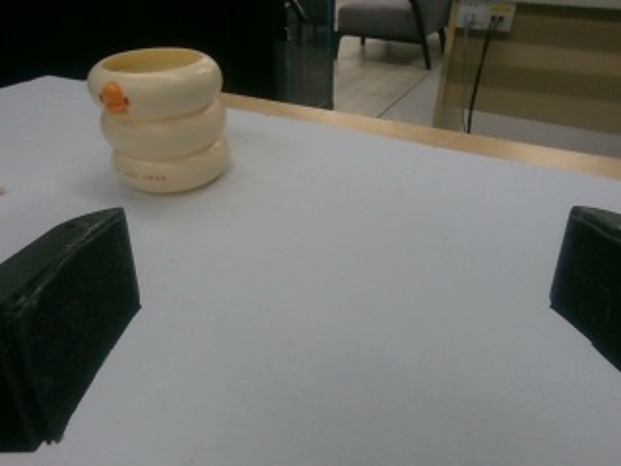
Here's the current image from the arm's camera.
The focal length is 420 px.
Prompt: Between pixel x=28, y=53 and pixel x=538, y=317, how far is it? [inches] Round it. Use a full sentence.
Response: Pixel x=538, y=317 and pixel x=28, y=53 sit about 38 in from each other.

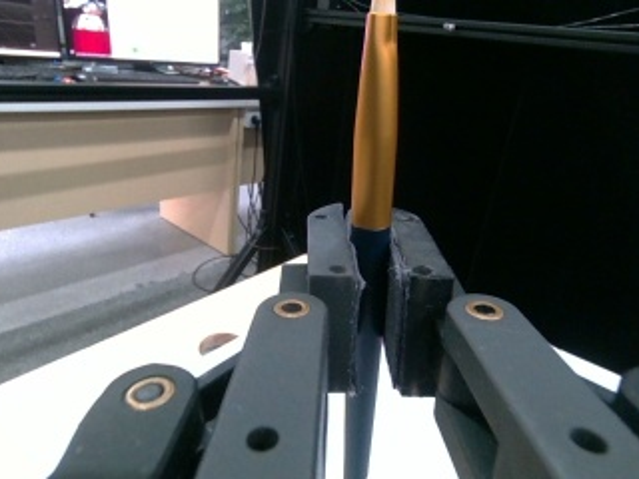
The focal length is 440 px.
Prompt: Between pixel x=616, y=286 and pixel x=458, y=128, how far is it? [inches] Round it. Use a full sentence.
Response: Pixel x=458, y=128 and pixel x=616, y=286 sit about 20 in from each other.

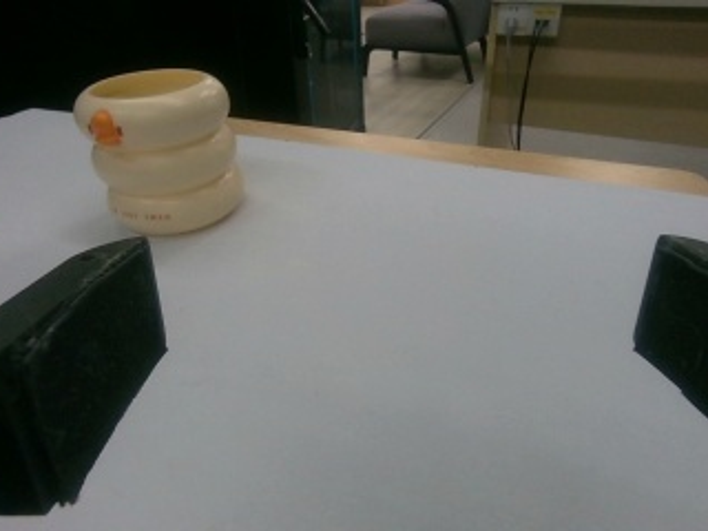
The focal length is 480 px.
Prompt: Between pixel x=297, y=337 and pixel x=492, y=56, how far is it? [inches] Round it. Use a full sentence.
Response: Pixel x=492, y=56 and pixel x=297, y=337 sit about 57 in from each other.

